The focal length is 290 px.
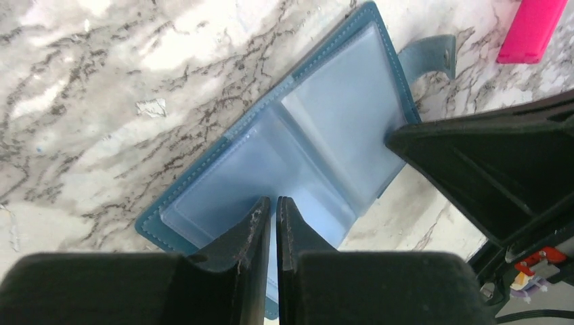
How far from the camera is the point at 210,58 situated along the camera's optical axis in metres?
0.126

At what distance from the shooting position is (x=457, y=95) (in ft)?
0.684

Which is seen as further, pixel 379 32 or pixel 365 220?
pixel 365 220

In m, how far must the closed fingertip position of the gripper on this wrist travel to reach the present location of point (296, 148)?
0.031

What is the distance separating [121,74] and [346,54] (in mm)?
106

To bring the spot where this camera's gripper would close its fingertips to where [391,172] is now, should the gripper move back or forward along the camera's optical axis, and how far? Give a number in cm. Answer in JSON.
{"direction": "forward", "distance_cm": 4.6}

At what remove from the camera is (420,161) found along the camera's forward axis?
6.59 inches

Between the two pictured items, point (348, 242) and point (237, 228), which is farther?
point (348, 242)

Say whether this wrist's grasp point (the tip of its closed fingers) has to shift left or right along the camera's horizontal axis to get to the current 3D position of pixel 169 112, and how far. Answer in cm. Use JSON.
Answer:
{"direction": "left", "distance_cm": 4.4}

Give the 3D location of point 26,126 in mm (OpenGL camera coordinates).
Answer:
(-95, 14, -104)

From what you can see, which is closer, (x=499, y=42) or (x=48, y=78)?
(x=48, y=78)

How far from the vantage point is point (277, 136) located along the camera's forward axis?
14.7cm

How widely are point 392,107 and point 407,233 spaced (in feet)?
0.344

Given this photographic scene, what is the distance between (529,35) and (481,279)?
0.229 meters

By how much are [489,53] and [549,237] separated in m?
0.149

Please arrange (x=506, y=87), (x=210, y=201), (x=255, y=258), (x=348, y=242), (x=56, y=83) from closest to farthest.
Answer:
(x=255, y=258) < (x=56, y=83) < (x=210, y=201) < (x=348, y=242) < (x=506, y=87)

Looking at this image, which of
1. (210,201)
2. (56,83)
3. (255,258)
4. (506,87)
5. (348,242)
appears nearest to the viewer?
(255,258)

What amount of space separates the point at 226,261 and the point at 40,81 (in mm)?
96

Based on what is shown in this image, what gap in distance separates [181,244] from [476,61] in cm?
22.7

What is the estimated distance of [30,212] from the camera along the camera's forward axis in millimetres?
112

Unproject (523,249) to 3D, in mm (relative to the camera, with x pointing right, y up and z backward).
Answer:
(105, -38, -131)

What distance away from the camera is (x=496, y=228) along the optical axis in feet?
0.473

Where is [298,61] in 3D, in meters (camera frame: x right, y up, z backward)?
(0.004, 0.052, -0.145)

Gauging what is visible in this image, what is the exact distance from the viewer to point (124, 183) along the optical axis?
12.5 centimetres

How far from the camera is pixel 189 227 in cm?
13.9

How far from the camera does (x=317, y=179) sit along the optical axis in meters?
0.167

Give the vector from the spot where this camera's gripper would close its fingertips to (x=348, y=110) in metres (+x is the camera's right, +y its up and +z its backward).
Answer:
(0.040, 0.050, -0.015)
